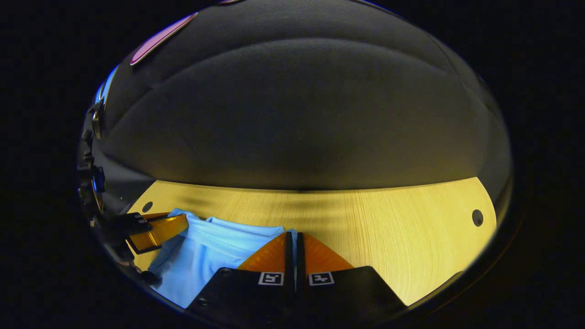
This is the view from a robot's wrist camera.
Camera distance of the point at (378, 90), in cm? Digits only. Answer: 9.8
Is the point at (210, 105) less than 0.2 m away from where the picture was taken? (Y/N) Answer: Y
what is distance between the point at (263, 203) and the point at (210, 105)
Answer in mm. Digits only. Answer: 203
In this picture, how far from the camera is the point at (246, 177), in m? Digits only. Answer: 0.253
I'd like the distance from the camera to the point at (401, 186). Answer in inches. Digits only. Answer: 9.1
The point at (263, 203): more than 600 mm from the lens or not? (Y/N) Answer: N
